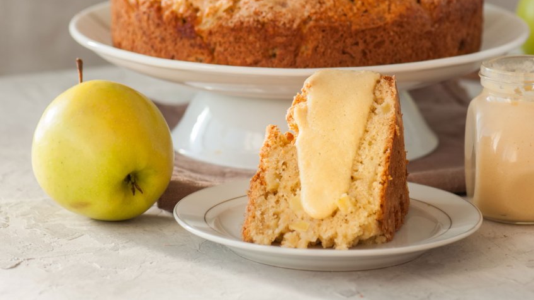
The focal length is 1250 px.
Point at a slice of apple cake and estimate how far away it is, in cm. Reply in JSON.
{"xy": [332, 166], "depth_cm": 63.1}
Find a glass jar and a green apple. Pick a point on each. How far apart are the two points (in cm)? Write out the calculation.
Glass jar: at (526, 142), depth ≈ 66.5 cm
Green apple: at (103, 150), depth ≈ 66.1 cm
Gap across the image ≈ 22.4 cm
Depth gap = 66.5 - 66.1 = 0.4 cm
Straight-line distance = √(gap across the image² + depth gap²) = √(22.4² + 0.4²) = 22.4 cm
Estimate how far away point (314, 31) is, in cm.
74.9
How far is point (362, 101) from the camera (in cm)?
64.9
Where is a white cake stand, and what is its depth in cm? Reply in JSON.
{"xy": [274, 91], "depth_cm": 75.5}
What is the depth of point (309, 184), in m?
0.628
